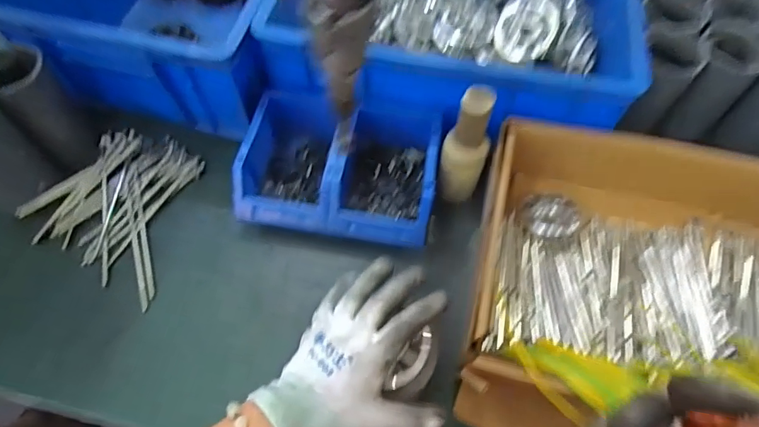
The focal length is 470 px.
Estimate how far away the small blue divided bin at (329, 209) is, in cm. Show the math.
Endpoints: (235, 157), (436, 190)
Real size ≈ 24.0 cm
Apparent size = √((436 − 235)² + (190 − 157)²) = 204 px
Depth = focal length × real size ÷ apparent size = 470 × 24.0 ÷ 204 = 55.3 cm
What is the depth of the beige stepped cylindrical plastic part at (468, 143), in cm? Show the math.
Endpoints: (486, 85), (450, 201)
Real size ≈ 13.0 cm
Apparent size = √((486 − 450)² + (201 − 85)²) = 121 px
Depth = focal length × real size ÷ apparent size = 470 × 13.0 ÷ 121 = 50.5 cm
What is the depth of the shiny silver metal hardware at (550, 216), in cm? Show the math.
Endpoints: (518, 219), (584, 219)
Real size ≈ 7.2 cm
Apparent size = 584 − 518 = 66 px
Depth = focal length × real size ÷ apparent size = 470 × 7.2 ÷ 66 = 51.3 cm
